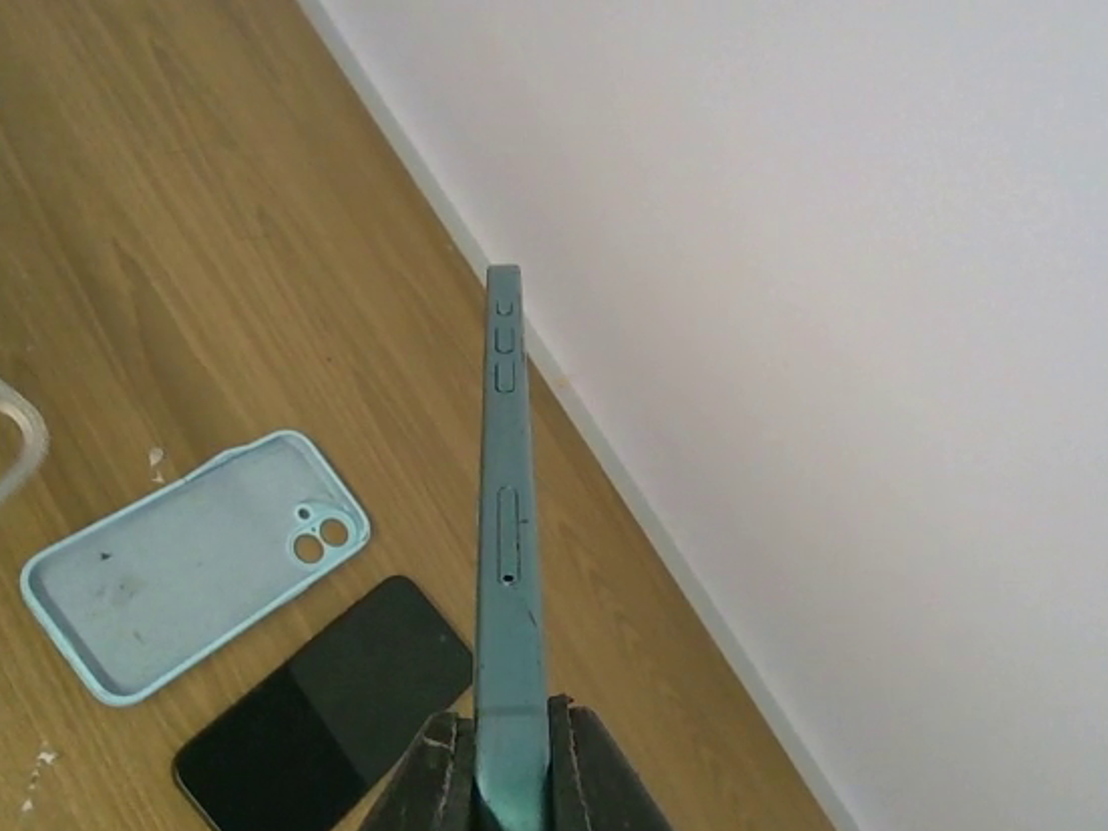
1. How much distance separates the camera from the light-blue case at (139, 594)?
Close to 34.9 cm.
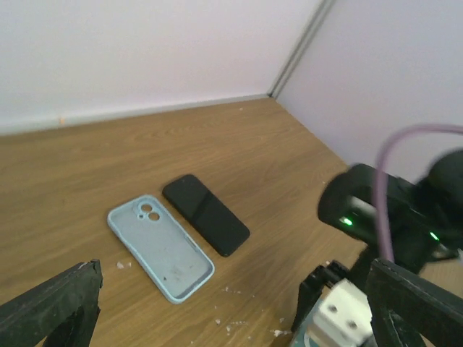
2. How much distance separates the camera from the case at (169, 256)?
Close to 37.5 cm.
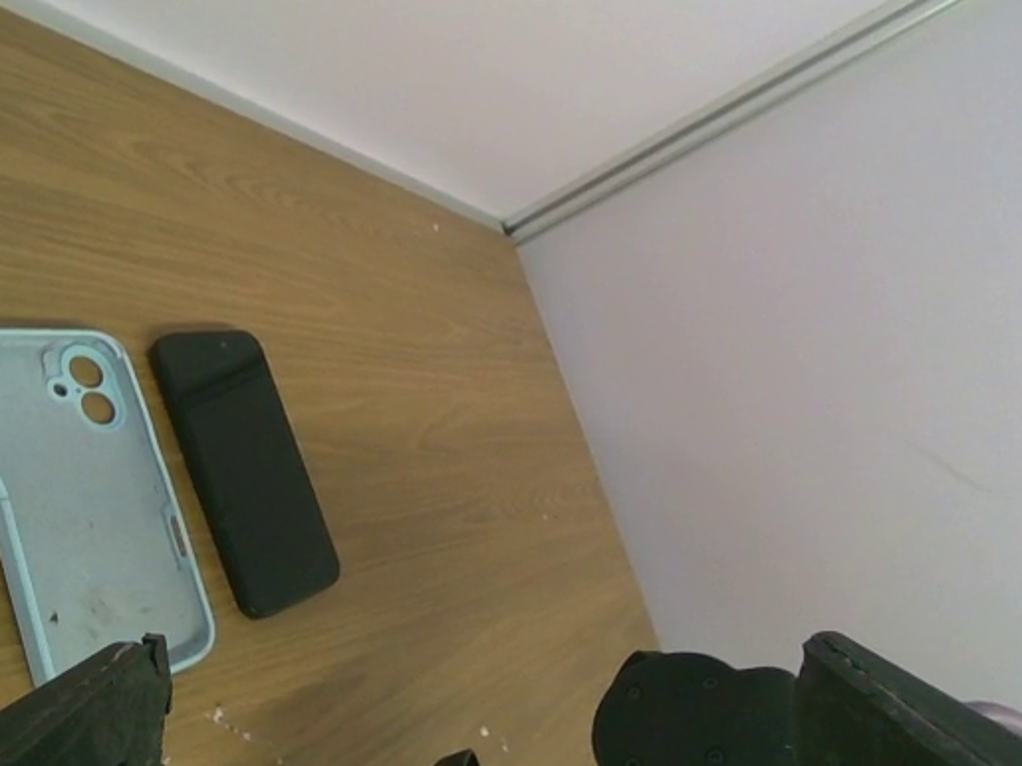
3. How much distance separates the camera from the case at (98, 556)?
Close to 31.2 cm.
